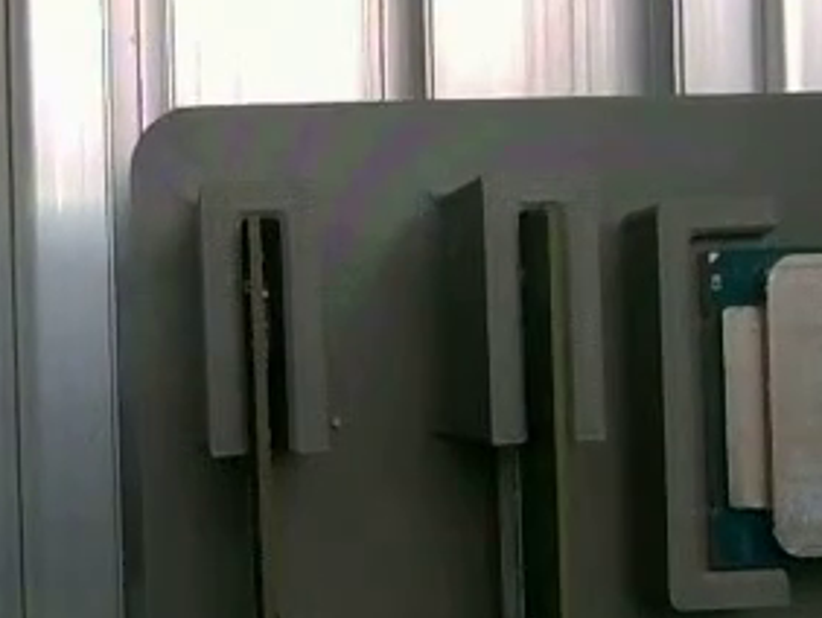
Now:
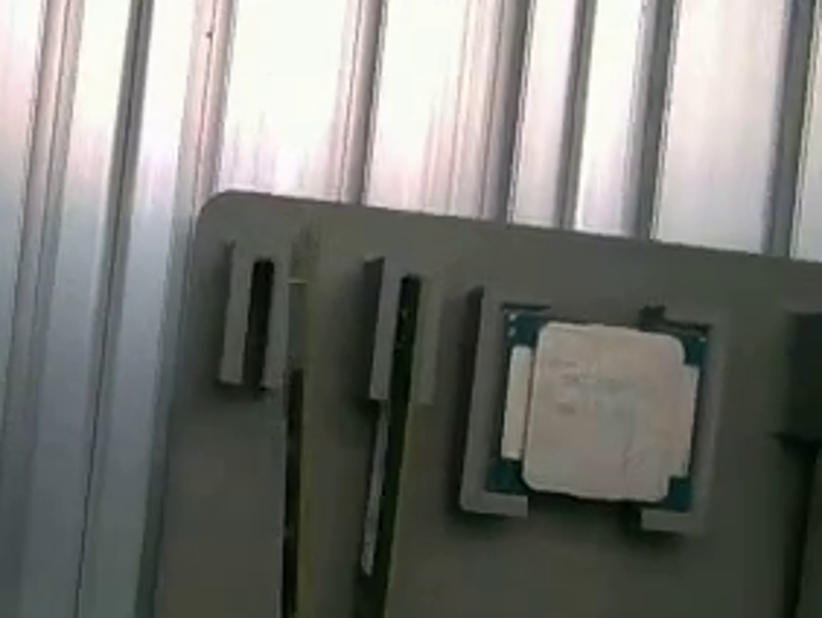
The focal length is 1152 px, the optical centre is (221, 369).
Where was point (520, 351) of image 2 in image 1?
[736, 314]
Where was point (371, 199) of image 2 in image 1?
[439, 86]
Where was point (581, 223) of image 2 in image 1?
[799, 77]
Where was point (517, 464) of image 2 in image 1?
[761, 517]
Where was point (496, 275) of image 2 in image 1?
[673, 186]
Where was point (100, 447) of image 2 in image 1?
[28, 565]
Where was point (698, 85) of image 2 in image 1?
out of view
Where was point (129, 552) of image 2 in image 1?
out of view
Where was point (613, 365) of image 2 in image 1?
out of view
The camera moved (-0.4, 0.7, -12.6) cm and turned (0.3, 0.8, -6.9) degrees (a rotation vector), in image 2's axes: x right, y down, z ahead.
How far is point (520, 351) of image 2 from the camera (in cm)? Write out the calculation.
Match in image 1: (736, 314)
Lens distortion: small
Without the rotation = (736, 314) rotated by (-0.3, -0.8, 6.9) degrees = (719, 381)
Disparity in x = 719 − 520 = 199 px
Pixels from centre = 719 − 221 = 498 px
Depth = (focal length × move right − pixels from centre × move ahead) ÷ disparity = (1152 × (-0.4) − 498 × (-12.6)) ÷ 199 = (-460.8 − (-6274.8)) ÷ 199 = 5814 ÷ 199 = 29.2 cm
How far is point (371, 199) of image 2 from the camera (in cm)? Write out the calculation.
Match in image 1: (439, 86)
Lens distortion: small
Without the rotation = (439, 86) rotated by (-0.3, -0.8, 6.9) degrees = (454, 120)
Disparity in x = 454 − 371 = 83 px
Pixels from centre = 454 − 221 = 233 px
Depth = (focal length × move right − pixels from centre × move ahead) ÷ disparity = (1152 × (-0.4) − 233 × (-12.6)) ÷ 83 = (-460.8 − (-2935.8)) ÷ 83 = 2475 ÷ 83 = 29.8 cm
